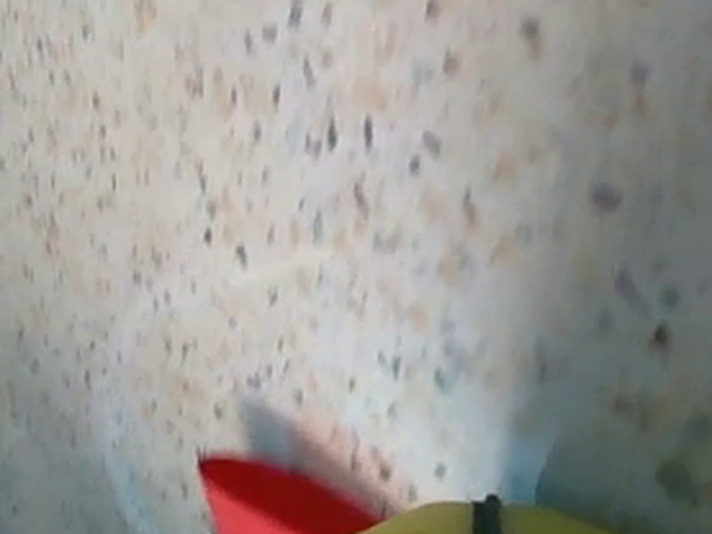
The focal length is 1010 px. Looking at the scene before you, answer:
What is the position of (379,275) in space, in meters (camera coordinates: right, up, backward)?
(0.003, -0.001, -0.104)

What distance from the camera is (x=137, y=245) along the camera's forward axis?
15.6cm

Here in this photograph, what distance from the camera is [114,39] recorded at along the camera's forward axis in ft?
0.47

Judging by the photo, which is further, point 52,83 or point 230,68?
point 52,83

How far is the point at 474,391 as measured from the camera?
0.316 feet

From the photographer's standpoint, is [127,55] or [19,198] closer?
[127,55]

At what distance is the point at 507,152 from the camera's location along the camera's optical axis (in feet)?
0.27

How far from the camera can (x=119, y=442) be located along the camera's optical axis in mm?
189

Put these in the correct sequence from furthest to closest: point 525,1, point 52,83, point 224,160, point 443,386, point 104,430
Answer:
point 104,430
point 52,83
point 224,160
point 443,386
point 525,1

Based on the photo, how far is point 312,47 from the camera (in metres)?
0.10

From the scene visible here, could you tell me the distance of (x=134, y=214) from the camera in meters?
0.15

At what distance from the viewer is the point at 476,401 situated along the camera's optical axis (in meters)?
0.10

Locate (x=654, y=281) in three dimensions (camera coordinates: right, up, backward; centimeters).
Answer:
(2.2, -0.1, -7.3)

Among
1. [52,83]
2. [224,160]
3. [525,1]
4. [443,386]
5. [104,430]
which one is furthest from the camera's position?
[104,430]

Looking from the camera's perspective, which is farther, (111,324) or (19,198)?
(19,198)

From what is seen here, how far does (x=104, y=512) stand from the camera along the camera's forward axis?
0.686 ft

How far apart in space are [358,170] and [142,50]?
0.05 m

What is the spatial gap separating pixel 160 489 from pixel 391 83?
107 millimetres

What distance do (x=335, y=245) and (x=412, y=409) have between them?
1.9 centimetres

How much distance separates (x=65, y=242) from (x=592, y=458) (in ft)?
0.40

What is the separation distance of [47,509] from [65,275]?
0.273 feet

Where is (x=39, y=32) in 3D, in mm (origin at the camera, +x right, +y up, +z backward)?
(-50, 38, -165)

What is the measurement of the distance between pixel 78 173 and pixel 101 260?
0.01 metres
